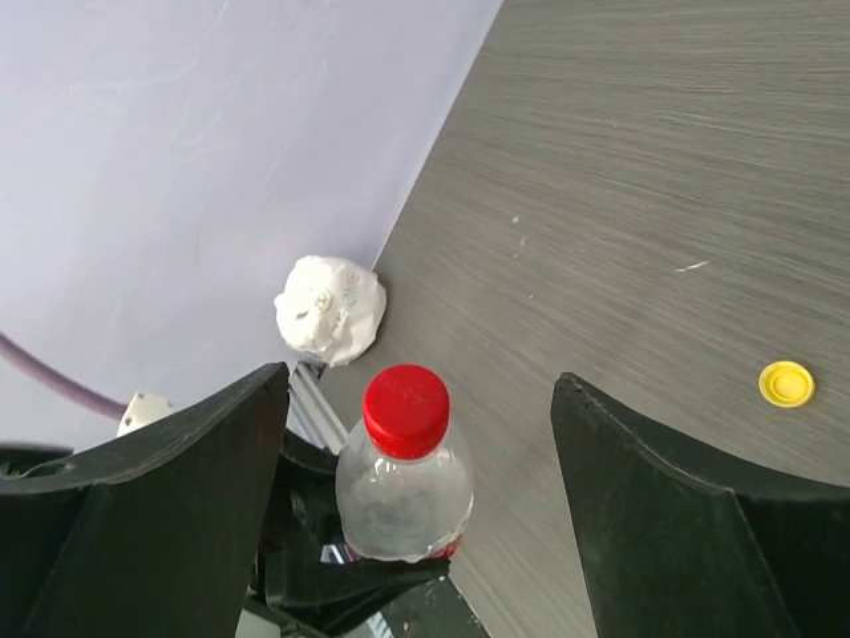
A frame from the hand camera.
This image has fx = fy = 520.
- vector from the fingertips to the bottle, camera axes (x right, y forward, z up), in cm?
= (0.5, 9.4, -6.9)
